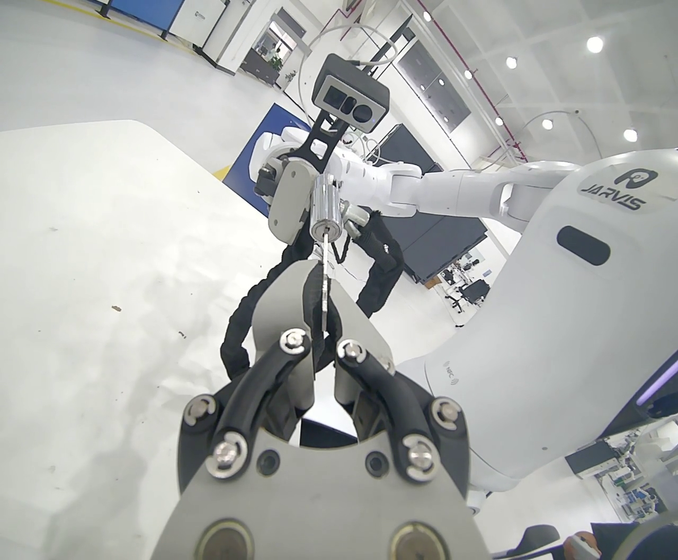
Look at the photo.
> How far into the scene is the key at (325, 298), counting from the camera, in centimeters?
~11.8 centimeters
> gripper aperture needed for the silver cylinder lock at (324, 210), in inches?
~0.8 inches
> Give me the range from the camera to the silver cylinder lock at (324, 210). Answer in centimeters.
~14.8 centimeters
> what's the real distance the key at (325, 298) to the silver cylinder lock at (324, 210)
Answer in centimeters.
~5.8 centimeters
